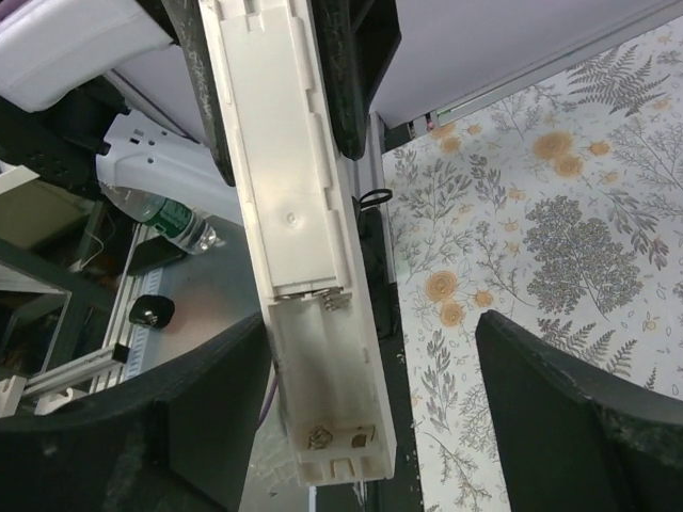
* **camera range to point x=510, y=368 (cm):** 10.6
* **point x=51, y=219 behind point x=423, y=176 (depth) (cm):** 194.1
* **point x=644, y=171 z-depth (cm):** 46.4
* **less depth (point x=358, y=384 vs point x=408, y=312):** point x=358, y=384
